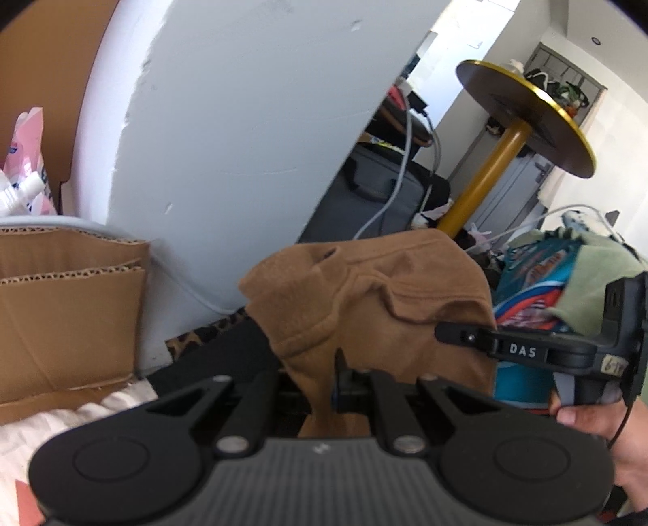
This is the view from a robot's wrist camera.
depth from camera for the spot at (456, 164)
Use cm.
The depth is 253 cm.
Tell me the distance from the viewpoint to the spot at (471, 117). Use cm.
Approximately 203 cm.
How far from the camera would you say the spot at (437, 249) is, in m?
It's 0.29 m away.
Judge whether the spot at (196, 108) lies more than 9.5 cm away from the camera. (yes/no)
yes
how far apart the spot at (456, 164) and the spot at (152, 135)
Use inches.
116 in
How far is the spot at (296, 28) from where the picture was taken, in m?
Its depth is about 0.18 m.
